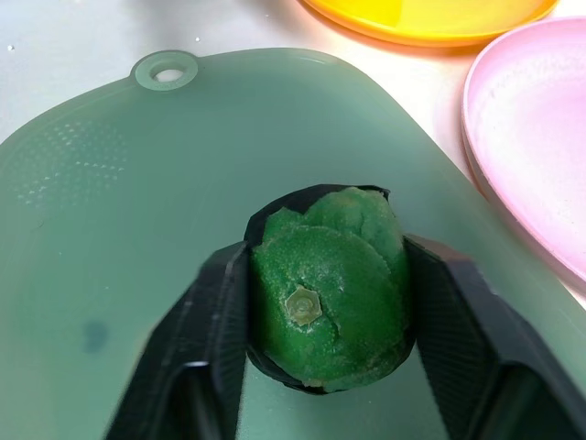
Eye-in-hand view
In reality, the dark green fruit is 4 cm wide.
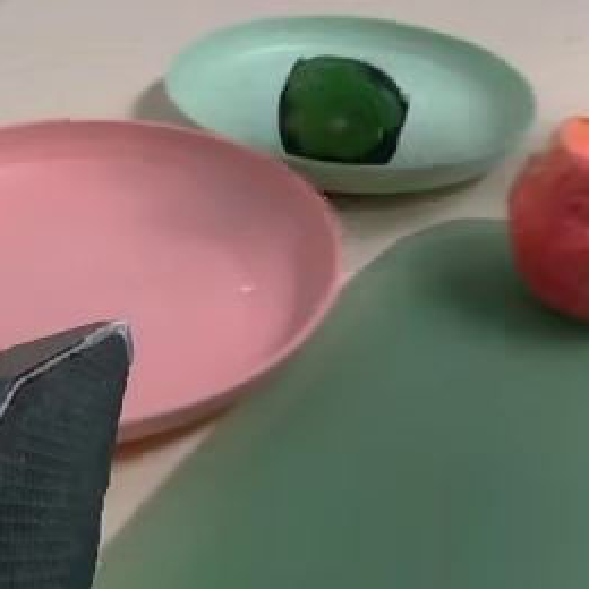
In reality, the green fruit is 6 cm wide.
